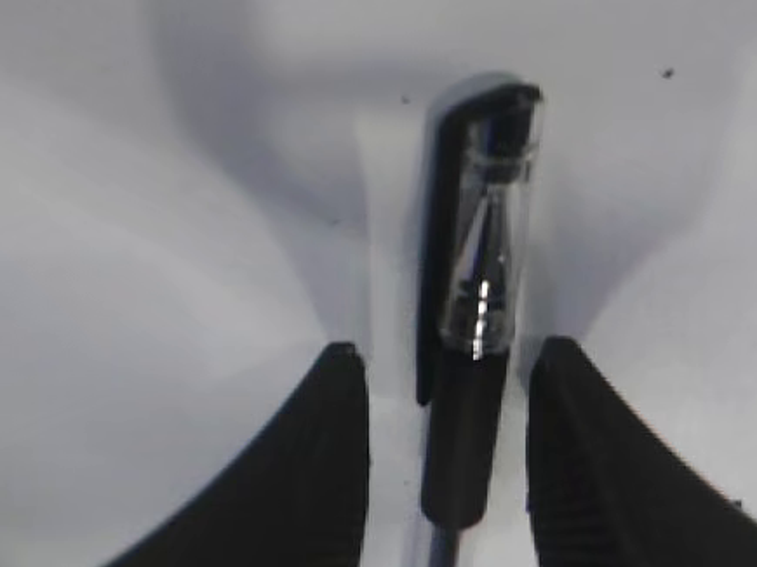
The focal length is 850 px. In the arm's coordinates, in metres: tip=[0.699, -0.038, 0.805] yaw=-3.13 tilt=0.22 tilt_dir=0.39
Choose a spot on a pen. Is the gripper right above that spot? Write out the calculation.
Pen: pixel (486, 237)
Where the gripper would land: (440, 365)
Offset right in the image ~ 0.005 m
Offset up in the image ~ 0.020 m
Image right, in the arm's axes = (cos(yaw), sin(yaw)) = (cos(-3.13), sin(-3.13)) = (-1.000, -0.012)
Image up, in the arm's axes = (-sin(yaw), cos(yaw)) = (0.012, -1.000)
Move = offset right * image right + offset up * image up = 0.005 * (-1.000, -0.012) + 0.020 * (0.012, -1.000) = (-0.005, -0.020) m
Target = tip + move = (0.699, -0.038) + (-0.005, -0.020) = (0.694, -0.058) m
Length of the move = sqrt((-0.005)**2 + (-0.020)**2) = 0.021 m
Lined up (within 0.02 m)? 0.021 >= 0.02, so no
